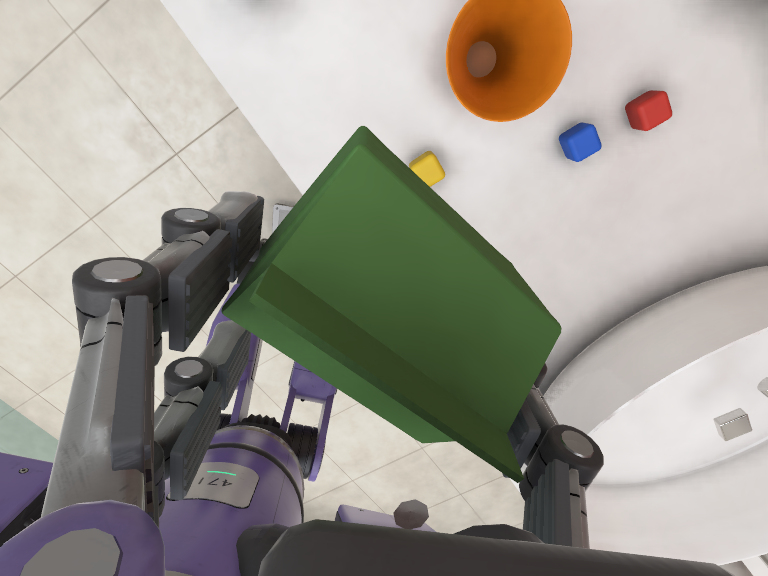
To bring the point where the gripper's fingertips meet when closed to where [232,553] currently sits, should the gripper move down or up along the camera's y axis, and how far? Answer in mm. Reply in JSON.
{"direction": "down", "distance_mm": 233}

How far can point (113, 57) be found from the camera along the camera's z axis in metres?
1.207

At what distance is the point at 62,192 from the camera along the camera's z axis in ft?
4.517

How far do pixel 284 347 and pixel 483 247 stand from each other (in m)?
0.065

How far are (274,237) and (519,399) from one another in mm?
83

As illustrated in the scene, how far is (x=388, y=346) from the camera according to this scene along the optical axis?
9.7cm

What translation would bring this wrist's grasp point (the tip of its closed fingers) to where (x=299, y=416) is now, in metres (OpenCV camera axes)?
(-0.372, 0.562, 1.698)

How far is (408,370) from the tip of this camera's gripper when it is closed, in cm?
5.9

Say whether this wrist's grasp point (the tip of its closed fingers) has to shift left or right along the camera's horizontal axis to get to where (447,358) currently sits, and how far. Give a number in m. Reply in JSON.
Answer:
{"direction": "right", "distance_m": 0.024}

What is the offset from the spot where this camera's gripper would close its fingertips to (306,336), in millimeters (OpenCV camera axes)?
(-7, -6, -75)

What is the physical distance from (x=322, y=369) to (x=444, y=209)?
5.9cm

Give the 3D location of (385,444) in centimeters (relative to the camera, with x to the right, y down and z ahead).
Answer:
(0.7, 73.9, 194.5)

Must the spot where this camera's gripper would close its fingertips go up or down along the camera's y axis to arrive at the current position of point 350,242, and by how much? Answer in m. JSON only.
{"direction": "up", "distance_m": 0.026}

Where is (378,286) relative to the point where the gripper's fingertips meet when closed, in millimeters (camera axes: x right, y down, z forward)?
(7, -16, -57)

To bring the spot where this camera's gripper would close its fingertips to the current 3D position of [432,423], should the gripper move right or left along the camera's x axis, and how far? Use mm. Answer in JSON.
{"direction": "right", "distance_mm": 19}

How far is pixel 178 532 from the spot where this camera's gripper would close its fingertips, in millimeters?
365

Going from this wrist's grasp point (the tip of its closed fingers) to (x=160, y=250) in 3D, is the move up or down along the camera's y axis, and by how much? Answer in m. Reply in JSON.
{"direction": "up", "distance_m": 0.025}

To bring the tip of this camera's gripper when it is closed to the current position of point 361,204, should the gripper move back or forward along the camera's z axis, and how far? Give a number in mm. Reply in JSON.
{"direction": "back", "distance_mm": 59}

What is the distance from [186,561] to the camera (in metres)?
0.352

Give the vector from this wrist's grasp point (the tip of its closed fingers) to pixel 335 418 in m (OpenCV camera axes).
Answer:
(-0.211, 0.575, 1.710)
